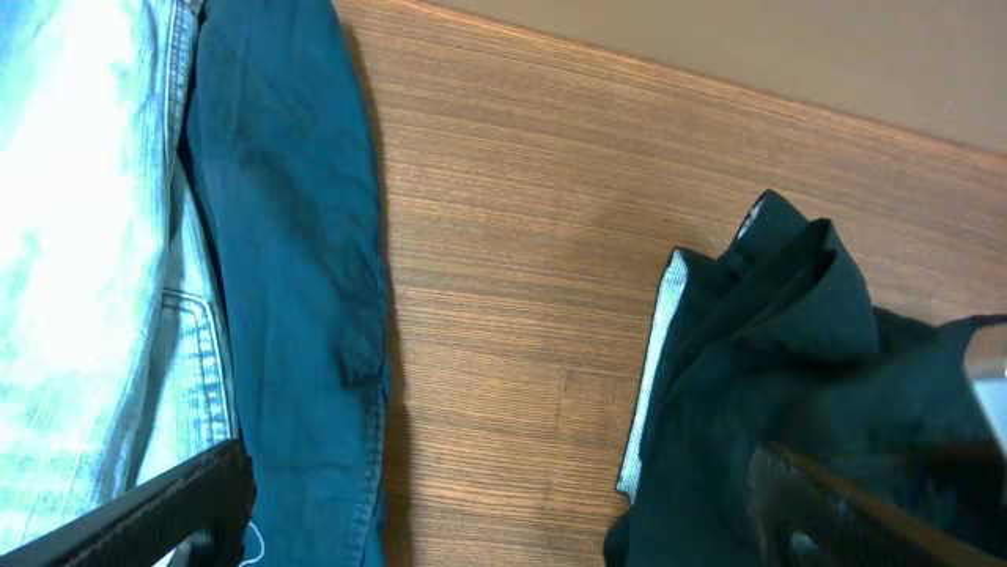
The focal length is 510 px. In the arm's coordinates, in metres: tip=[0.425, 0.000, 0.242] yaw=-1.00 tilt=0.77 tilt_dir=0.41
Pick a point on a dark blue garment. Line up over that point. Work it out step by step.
Dark blue garment: pixel (280, 159)
Where the gripper would land: (439, 447)
Gap right in the image ~ -0.112 m
Gap up in the image ~ 0.174 m
Image right, in the arm's axes = (cos(yaw), sin(yaw)) = (cos(-1.00), sin(-1.00)) = (0.540, -0.841)
Image up, in the arm's axes = (-sin(yaw), cos(yaw)) = (0.841, 0.540)
Move = gap right * image right + gap up * image up = -0.112 * (0.540, -0.841) + 0.174 * (0.841, 0.540) = (0.086, 0.188) m
Goal = tip + move = (0.425, 0.000) + (0.086, 0.188) = (0.511, 0.188) m
Distance to move = sqrt(0.086**2 + 0.188**2) = 0.207 m
Lined up already (within 0.02 m)? 0.207 >= 0.02, so no
